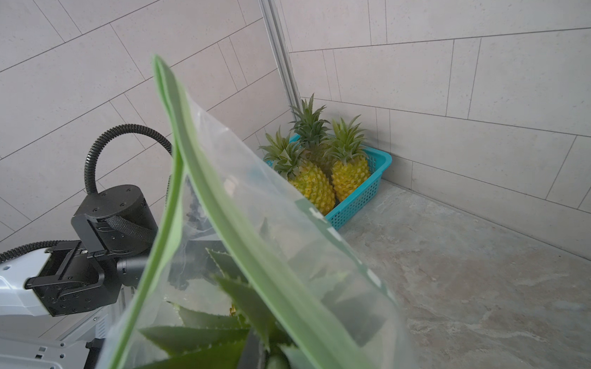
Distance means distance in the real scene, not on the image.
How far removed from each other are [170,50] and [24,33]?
0.262 m

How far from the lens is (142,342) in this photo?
0.219ft

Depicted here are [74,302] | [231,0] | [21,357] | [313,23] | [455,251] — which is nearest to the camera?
[74,302]

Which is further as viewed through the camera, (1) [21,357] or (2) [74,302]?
(1) [21,357]

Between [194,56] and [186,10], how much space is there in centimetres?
9.2

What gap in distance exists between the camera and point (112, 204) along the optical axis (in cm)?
25.0

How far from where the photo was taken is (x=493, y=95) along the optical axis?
16.00 inches

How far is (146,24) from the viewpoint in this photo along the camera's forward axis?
533 millimetres

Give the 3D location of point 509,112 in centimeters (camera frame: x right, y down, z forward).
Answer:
(33.2, -10.4, 40.5)

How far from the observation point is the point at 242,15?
25.39 inches

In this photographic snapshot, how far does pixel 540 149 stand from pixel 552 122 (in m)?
0.045

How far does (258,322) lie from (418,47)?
50.8 cm

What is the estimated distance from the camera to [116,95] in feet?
1.772

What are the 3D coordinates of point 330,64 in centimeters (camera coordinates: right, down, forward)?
(8.3, -27.6, 60.8)

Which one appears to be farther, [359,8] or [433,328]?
[359,8]

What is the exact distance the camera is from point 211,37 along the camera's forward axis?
619 millimetres

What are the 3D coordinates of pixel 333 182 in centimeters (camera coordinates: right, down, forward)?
(9.4, -0.1, 62.5)

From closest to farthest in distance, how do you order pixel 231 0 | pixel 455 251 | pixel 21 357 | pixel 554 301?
pixel 21 357 → pixel 554 301 → pixel 455 251 → pixel 231 0

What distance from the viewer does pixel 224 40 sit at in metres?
0.639

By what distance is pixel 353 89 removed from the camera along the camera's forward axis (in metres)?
0.599

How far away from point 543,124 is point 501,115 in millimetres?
50

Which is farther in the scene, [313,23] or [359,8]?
[313,23]

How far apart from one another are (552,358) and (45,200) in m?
1.000
